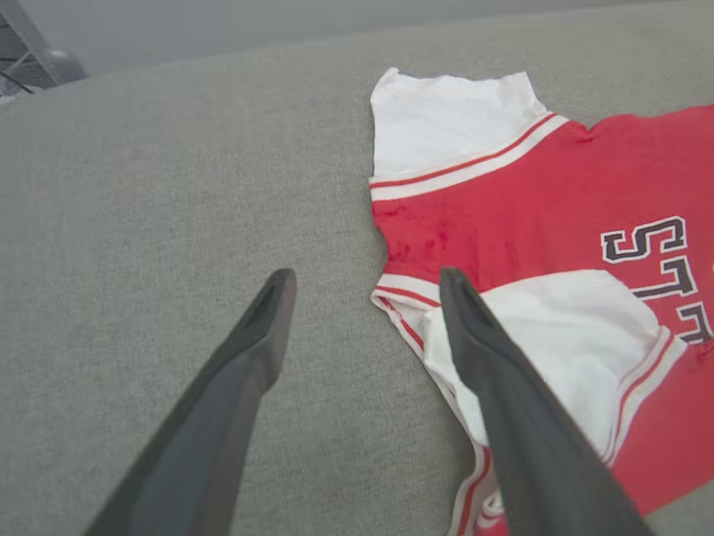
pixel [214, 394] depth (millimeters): 67
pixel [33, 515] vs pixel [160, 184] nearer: pixel [33, 515]
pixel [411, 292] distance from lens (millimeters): 218
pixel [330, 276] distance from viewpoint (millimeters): 229
